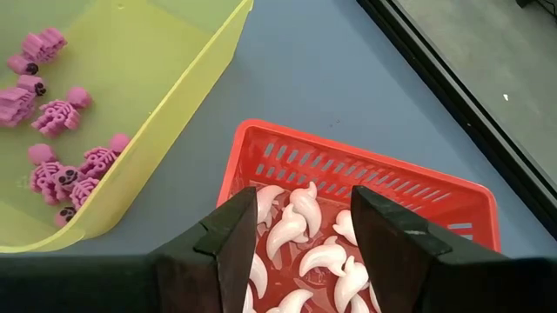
Question: Across the image, toward the red basket seen at [281, 156], which way does the yellow bin seen at [148, 52] need to go? Left or right?
Answer: right

Question: Express, in the camera's frame, the shift needed to bring the yellow bin seen at [148, 52] to the location of the pink trinket seen at [101, 156]: left/right, up/down, forward/back. I need it in inches. Round it.
Answer: 0 inches to the left; 3 inches down; 2 inches back

Question: Tell me if the red basket seen at [281, 156] is up or down from the yellow bin seen at [148, 52] in this photo.
Answer: down

